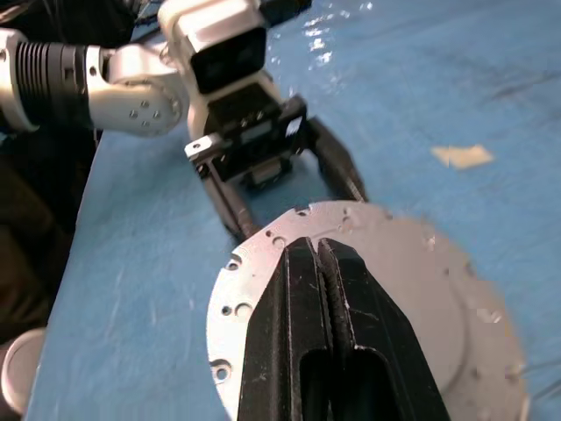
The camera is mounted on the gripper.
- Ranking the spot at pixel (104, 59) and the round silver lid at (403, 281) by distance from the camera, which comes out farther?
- Out of the spot at pixel (104, 59) and the round silver lid at (403, 281), the one further from the camera is the spot at pixel (104, 59).
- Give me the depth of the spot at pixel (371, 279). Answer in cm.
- From where the picture was taken, the spot at pixel (371, 279) is about 7.4 cm away.
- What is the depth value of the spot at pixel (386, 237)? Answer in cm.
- The distance between the lens and the spot at pixel (386, 237) is 11.1 cm.
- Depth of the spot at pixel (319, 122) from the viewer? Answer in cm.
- From the lens, the spot at pixel (319, 122) is about 20.8 cm away.
